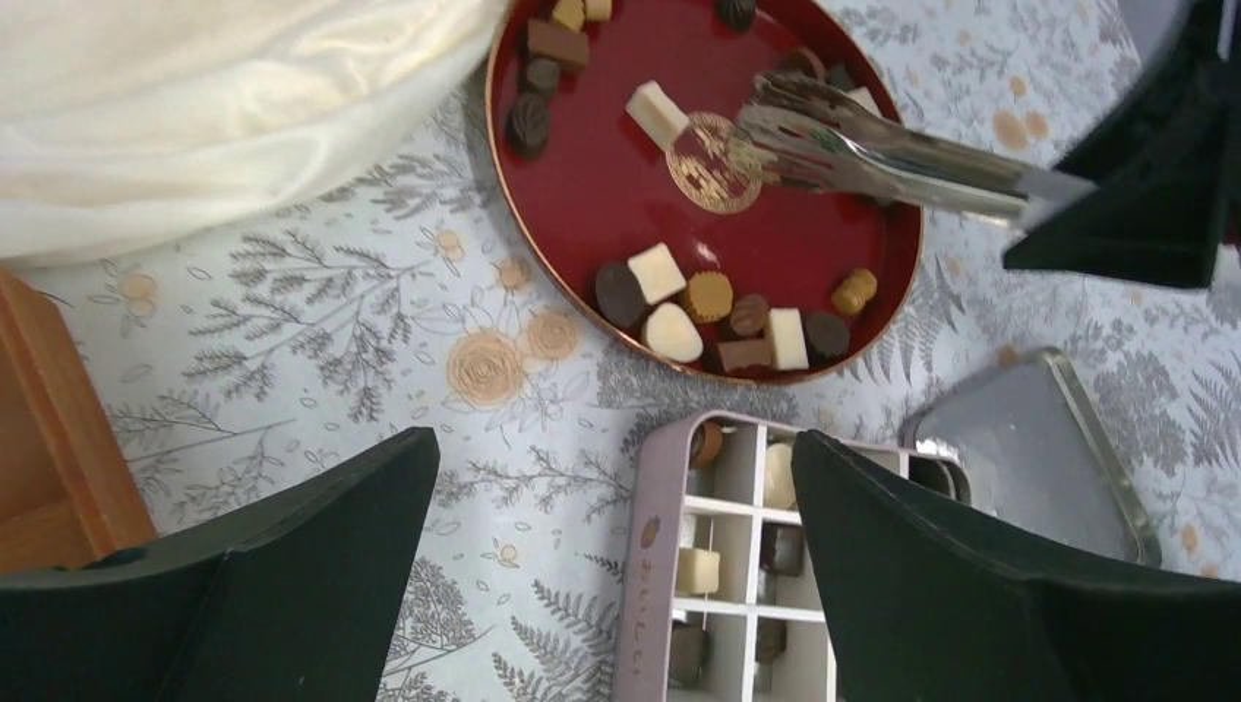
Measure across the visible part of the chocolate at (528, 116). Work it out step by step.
Actual size ≈ 3.5 cm
Edges: (528, 94), (528, 158)
Size in the image = 158 - 94 = 64 px
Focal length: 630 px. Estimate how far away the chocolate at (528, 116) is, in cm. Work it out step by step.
Distance = focal length × actual size / size in the image = 630 × 3.5 / 64 = 34.5 cm
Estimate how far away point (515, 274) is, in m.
0.34
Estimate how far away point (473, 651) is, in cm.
29.2
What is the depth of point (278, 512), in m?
0.09
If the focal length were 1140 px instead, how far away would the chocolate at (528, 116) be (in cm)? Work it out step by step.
Distance = focal length × actual size / size in the image = 1140 × 3.5 / 64 = 62.3 cm
